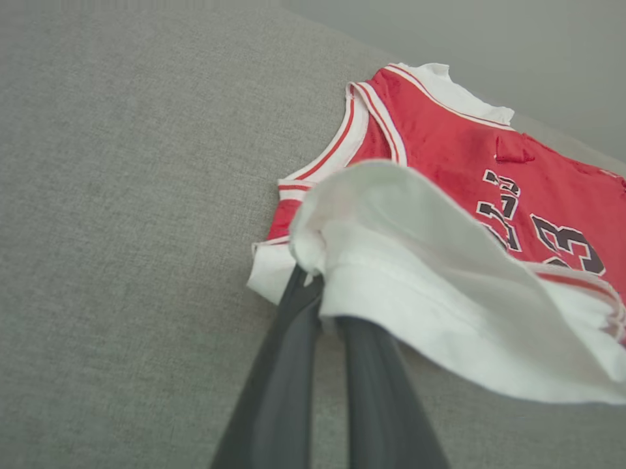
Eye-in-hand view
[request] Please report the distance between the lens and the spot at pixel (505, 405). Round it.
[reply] around 8 in
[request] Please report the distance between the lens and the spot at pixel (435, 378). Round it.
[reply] around 7 in
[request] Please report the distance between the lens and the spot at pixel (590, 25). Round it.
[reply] around 21 in
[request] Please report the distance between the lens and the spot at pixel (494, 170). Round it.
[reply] around 11 in
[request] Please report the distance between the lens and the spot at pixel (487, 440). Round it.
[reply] around 7 in
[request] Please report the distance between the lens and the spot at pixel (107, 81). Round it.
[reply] around 9 in
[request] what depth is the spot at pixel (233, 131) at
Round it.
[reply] around 9 in
